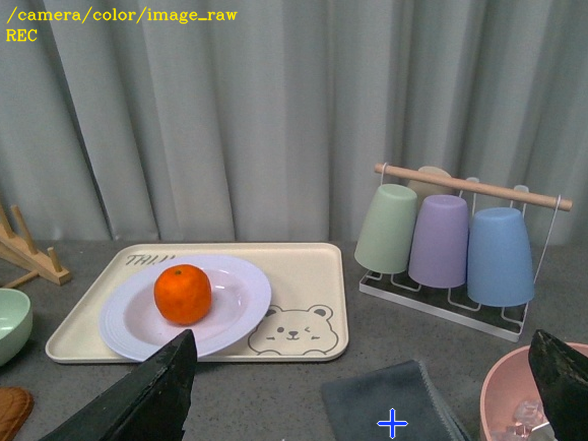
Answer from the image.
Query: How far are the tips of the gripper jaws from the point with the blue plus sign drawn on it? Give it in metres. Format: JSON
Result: {"result_m": 0.353}
